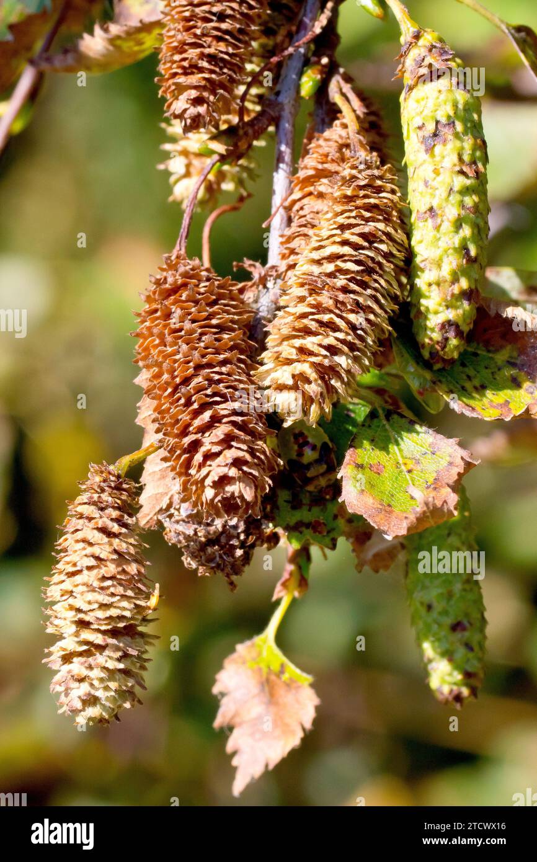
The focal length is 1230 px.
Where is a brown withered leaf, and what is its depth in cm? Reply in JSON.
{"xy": [261, 707], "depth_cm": 12.4}
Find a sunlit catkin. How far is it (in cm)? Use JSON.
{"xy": [99, 601], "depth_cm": 10.2}
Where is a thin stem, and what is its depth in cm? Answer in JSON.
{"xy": [192, 206], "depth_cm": 10.9}
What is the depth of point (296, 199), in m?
0.11
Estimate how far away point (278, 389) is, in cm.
9.8
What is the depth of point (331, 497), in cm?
11.1
